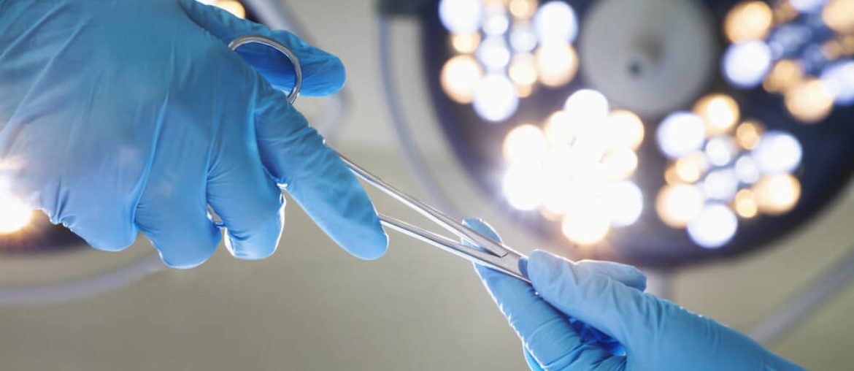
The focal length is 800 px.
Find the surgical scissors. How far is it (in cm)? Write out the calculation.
Position in the image: (456, 227)
Edges: (233, 40), (528, 281)
Span in pixels = √((528 - 233)² + (281 - 40)²) = 381 px
True span ≈ 15.5 cm
Distance = focal length × true span / span in pixels = 800 × 15.5 / 381 = 32.5 cm
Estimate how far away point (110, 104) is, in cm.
29.3
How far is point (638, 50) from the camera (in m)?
0.436
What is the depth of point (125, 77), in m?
0.295
